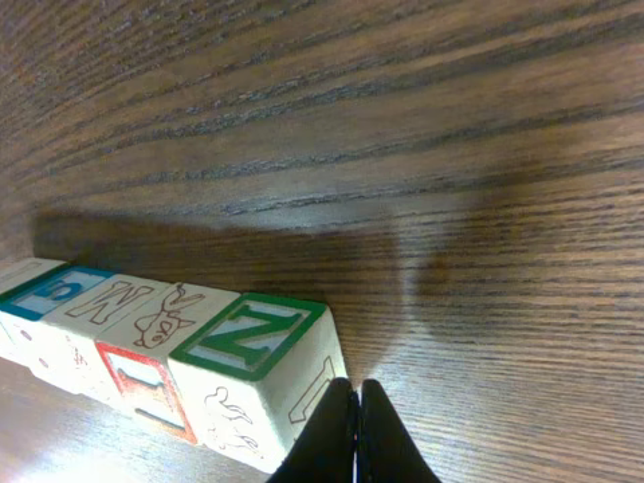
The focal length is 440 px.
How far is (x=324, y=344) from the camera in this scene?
0.359ft

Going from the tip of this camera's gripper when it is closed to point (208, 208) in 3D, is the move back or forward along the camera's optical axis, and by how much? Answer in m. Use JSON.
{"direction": "forward", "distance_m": 0.025}

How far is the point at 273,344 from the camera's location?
102 millimetres

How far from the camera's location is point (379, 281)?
0.099 m

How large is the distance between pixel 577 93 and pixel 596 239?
0.080ft

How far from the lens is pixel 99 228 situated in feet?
0.510

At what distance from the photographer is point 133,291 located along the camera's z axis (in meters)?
0.144

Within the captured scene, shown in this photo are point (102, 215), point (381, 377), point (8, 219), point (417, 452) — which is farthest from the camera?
point (8, 219)

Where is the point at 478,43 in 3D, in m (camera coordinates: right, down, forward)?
(0.025, -0.031, 0.067)

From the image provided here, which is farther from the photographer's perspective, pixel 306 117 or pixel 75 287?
pixel 75 287

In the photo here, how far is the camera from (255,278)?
12.2cm

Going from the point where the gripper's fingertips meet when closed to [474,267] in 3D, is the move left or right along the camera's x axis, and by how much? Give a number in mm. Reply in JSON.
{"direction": "right", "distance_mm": 24}

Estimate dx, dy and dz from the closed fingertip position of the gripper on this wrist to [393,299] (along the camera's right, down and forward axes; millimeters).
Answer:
(10, -21, 5)

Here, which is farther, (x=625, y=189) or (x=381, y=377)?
(x=381, y=377)

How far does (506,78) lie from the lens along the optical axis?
0.218 feet

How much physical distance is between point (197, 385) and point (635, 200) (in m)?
0.095

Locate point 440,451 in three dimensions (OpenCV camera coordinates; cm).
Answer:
(3.2, 5.6, 11.5)

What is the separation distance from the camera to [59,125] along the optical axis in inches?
5.49

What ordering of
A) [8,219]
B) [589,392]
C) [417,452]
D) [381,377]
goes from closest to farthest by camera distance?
[417,452] < [589,392] < [381,377] < [8,219]

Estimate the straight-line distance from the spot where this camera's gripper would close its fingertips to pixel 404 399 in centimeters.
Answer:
2.4

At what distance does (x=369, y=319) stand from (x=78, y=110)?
103 mm

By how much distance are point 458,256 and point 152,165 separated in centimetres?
8.7

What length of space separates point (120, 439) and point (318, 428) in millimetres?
232

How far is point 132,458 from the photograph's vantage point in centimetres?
26.0

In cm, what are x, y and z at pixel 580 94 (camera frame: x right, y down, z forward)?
(3.9, -2.2, 6.2)

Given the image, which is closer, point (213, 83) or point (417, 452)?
point (417, 452)
